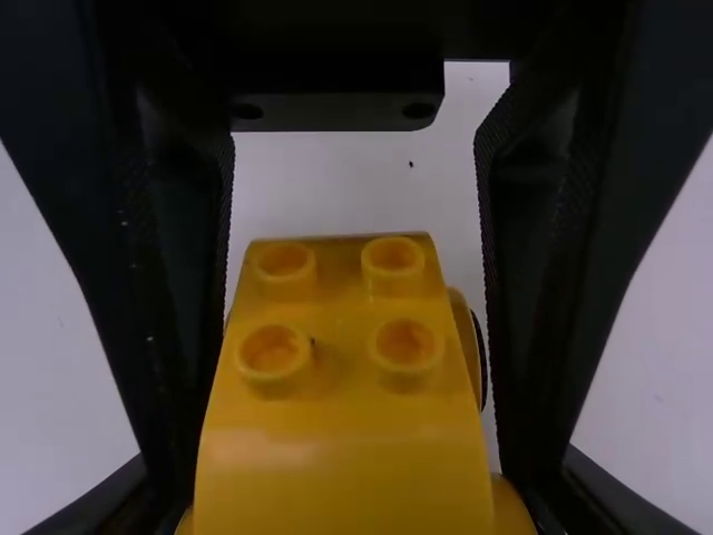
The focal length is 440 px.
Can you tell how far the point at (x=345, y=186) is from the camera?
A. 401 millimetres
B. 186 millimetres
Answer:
B
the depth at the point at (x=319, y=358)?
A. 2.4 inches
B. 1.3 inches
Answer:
A
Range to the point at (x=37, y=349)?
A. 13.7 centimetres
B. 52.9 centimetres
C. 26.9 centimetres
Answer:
A
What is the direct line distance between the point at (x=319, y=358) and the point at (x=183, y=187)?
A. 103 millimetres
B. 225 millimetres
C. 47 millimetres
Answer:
C
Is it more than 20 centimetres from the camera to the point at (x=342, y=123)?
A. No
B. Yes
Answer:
A
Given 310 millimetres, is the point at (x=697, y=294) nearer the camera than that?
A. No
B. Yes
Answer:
B
